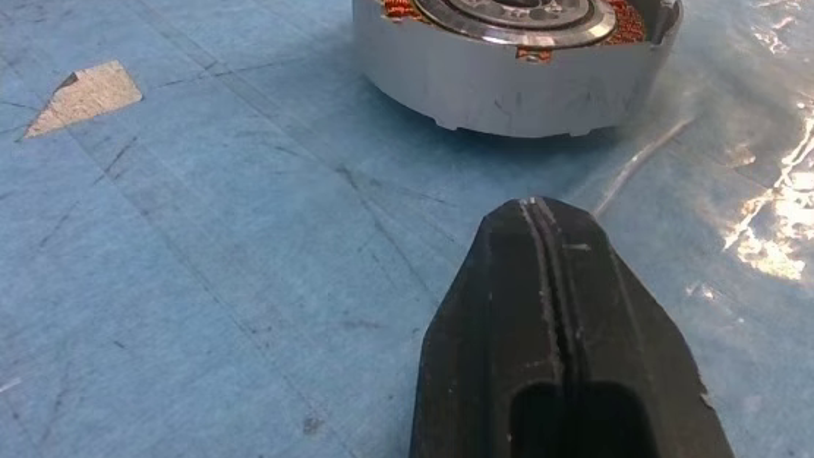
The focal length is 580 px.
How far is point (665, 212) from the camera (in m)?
0.144
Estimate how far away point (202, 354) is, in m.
0.101
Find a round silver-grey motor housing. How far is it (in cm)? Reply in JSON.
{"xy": [454, 68], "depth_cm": 13.6}
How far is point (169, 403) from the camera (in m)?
0.094
